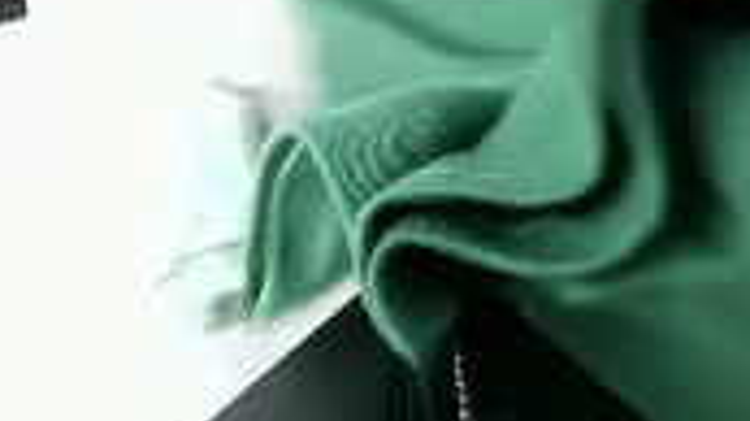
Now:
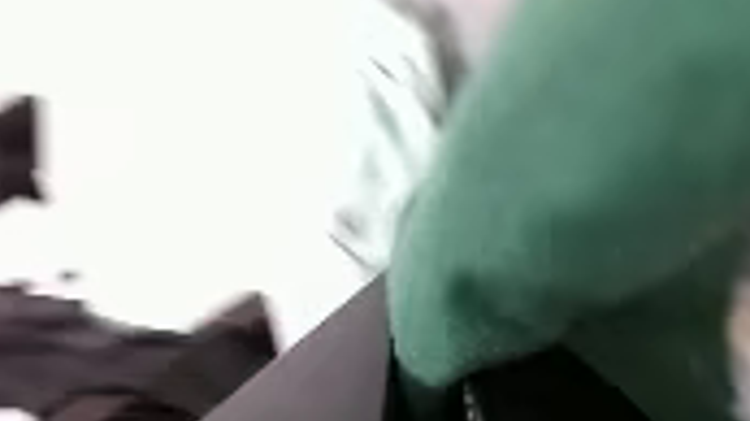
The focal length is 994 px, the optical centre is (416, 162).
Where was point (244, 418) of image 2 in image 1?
on the gripper
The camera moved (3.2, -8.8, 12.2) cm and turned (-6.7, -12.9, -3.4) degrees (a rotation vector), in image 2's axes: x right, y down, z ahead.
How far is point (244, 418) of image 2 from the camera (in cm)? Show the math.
Same point in image 1: it moves with the camera, so can't triangulate
Estimated depth ≈ 13.4 cm
